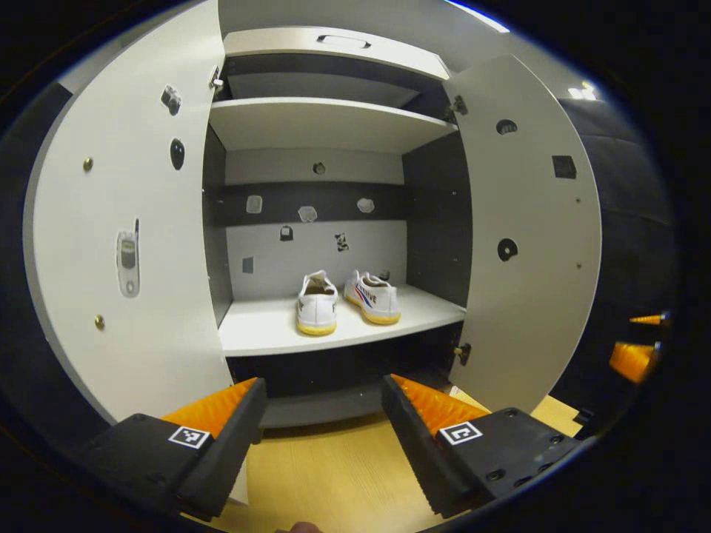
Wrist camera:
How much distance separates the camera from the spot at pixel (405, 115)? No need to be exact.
about 37 cm
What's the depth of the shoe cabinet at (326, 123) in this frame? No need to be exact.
about 40 cm
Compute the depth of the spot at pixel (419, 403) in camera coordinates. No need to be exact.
about 11 cm
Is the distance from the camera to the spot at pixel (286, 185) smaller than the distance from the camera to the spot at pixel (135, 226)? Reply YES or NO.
NO
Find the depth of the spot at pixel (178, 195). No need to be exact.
about 18 cm
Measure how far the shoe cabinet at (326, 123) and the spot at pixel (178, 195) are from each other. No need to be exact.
about 36 cm
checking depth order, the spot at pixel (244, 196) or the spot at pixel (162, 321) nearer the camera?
the spot at pixel (162, 321)
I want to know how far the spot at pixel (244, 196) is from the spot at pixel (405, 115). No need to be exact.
about 43 cm
